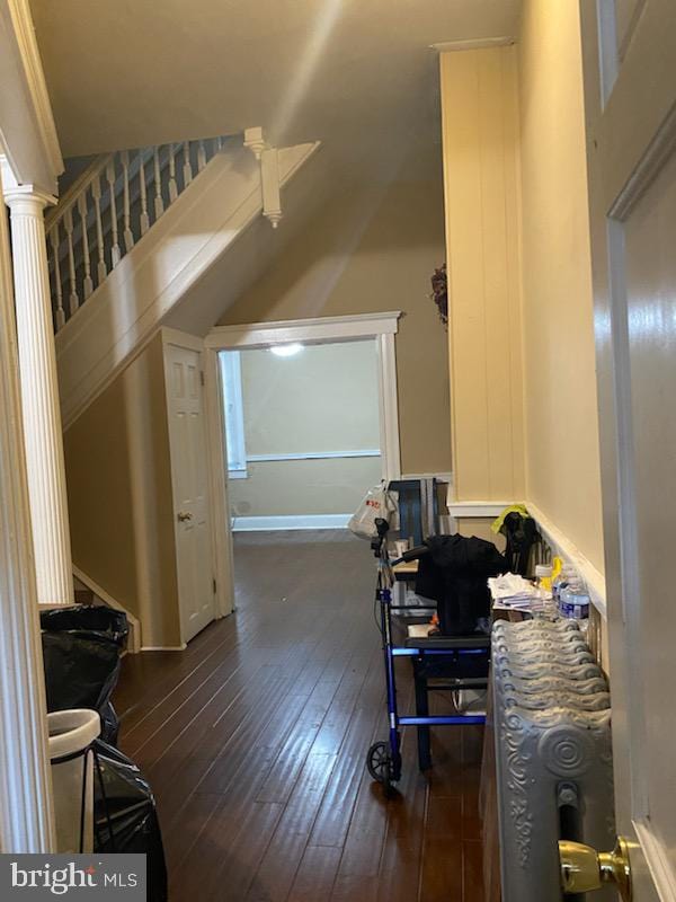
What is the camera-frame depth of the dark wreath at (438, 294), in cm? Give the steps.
Edge pixels: (444, 264), (445, 325)
True size across the view ≈ 35.1 cm
Apparent size = √((445 - 444)² + (325 - 264)²) = 61 px
Focal length ≈ 650 px
Depth = focal length · true size / apparent size = 650 · 35.1 / 61 = 374.0 cm
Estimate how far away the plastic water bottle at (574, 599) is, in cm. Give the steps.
Edge pixels: (574, 585), (574, 619)
True size across the view ≈ 9.0 cm
Apparent size = 619 - 585 = 34 px
Depth = focal length · true size / apparent size = 650 · 9.0 / 34 = 172.1 cm
